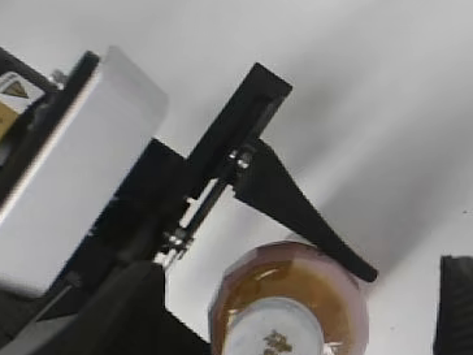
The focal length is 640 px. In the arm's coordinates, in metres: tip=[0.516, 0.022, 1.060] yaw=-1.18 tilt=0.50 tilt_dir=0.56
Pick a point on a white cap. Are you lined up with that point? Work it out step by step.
White cap: pixel (273, 346)
Spot straight below the gripper: (326, 259)
Offset right in the image ≈ -0.014 m
Offset up in the image ≈ -0.021 m
Image right, in the arm's axes = (cos(yaw), sin(yaw)) = (cos(-1.18), sin(-1.18)) = (0.381, -0.925)
Image up, in the arm's axes = (-sin(yaw), cos(yaw)) = (0.925, 0.381)
Move = offset right × image right + offset up × image up = -0.014 × (0.381, -0.925) + (-0.021) × (0.925, 0.381) = (-0.025, 0.005) m
Goal = tip + move = (0.516, 0.022) + (-0.025, 0.005) = (0.491, 0.027) m
Length of the move = √((-0.025)² + 0.005²) = 0.025 m
Lined up (within 0.02 m)? 0.025 ≥ 0.02, so no
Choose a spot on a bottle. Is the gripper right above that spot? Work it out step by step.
Bottle: pixel (287, 315)
Spot straight below the gripper: (326, 259)
Offset right in the image ≈ -0.010 m
Offset up in the image ≈ -0.012 m
Image right, in the arm's axes = (cos(yaw), sin(yaw)) = (cos(-1.18), sin(-1.18)) = (0.381, -0.925)
Image up, in the arm's axes = (-sin(yaw), cos(yaw)) = (0.925, 0.381)
Move = offset right × image right + offset up × image up = -0.010 × (0.381, -0.925) + (-0.012) × (0.925, 0.381) = (-0.015, 0.005) m
Goal = tip + move = (0.516, 0.022) + (-0.015, 0.005) = (0.501, 0.027) m
Length of the move = √((-0.015)² + 0.005²) = 0.016 m
Lined up (within 0.02 m)? 0.016 < 0.02, so yes
